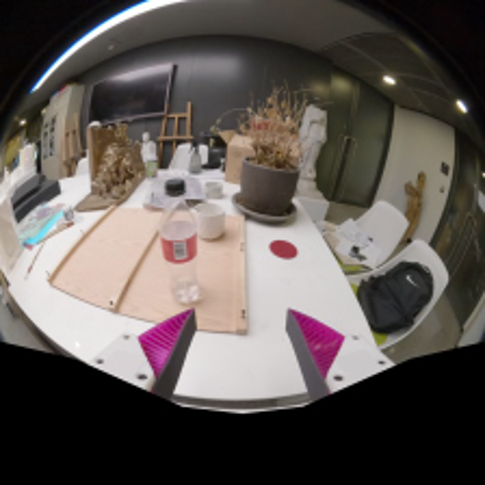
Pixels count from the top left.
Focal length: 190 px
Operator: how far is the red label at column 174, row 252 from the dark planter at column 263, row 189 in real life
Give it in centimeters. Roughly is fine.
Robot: Approximately 43 cm.
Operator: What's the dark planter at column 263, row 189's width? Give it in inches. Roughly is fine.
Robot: Approximately 7 in.
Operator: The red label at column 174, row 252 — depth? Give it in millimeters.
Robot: Approximately 285 mm.
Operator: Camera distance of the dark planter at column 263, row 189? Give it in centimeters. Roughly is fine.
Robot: Approximately 63 cm.
